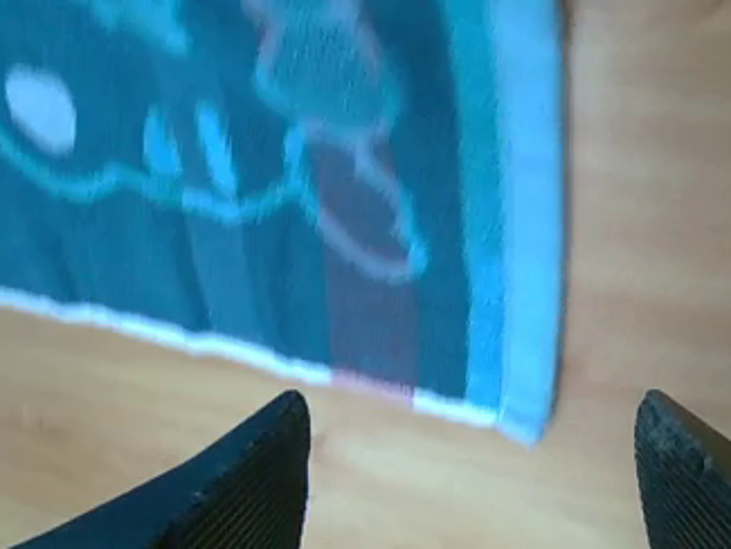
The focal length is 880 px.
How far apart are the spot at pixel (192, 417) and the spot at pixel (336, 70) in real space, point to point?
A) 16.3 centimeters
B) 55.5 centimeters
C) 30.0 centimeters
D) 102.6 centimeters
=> A
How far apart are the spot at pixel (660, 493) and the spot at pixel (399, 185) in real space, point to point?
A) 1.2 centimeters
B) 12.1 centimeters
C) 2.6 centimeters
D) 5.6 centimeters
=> B
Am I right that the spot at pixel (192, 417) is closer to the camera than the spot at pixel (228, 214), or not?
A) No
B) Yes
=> A
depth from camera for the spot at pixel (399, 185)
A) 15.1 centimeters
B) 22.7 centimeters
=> B
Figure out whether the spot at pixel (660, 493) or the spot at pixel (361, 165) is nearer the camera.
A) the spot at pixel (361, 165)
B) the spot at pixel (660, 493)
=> B
